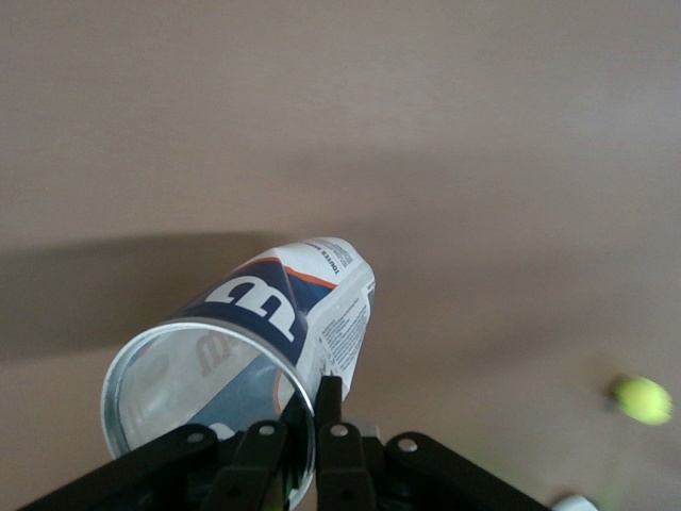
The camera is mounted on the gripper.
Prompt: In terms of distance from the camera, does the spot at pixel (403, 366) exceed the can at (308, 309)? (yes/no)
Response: Yes

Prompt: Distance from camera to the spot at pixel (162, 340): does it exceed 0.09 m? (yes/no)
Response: Yes

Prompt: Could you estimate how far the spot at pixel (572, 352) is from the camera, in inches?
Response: 23.4 in

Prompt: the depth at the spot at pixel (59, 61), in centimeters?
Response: 27.2 cm

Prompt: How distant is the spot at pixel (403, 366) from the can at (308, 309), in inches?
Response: 12.8 in

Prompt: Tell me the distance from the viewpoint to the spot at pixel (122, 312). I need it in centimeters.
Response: 33.2 cm

